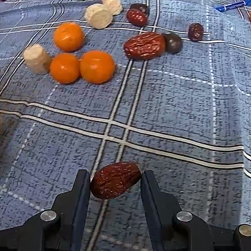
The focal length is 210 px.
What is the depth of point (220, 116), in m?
0.164
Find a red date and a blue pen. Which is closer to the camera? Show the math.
Red date: pixel (115, 180), depth ≈ 11.2 cm
Blue pen: pixel (236, 5), depth ≈ 27.1 cm
Depths: 11.2 < 27.1
Closer to the camera: red date
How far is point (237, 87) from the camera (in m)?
0.179
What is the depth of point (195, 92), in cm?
18.4
